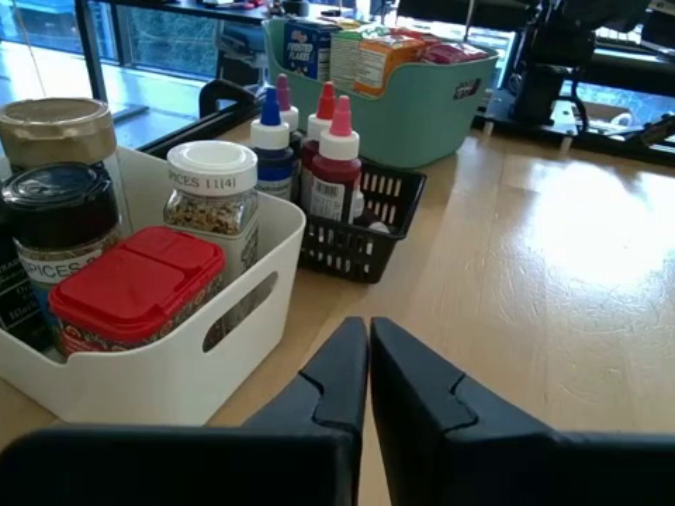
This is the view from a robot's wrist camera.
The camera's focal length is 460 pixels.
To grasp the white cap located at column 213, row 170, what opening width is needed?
About 4.2 centimeters across.
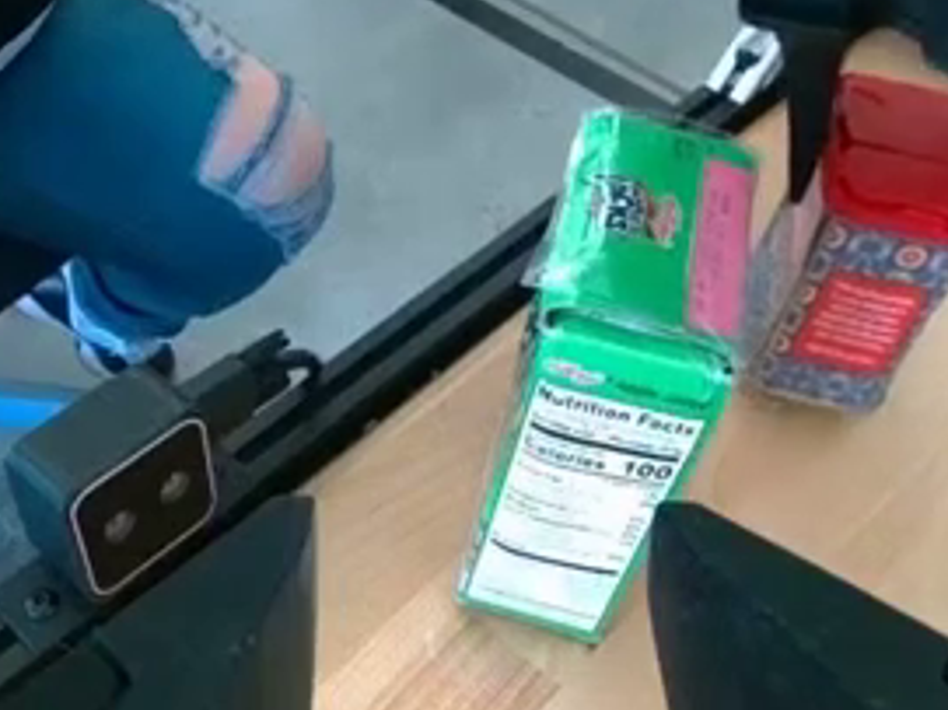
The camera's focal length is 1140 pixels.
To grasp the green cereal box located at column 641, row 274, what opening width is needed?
About 4.1 centimeters across.
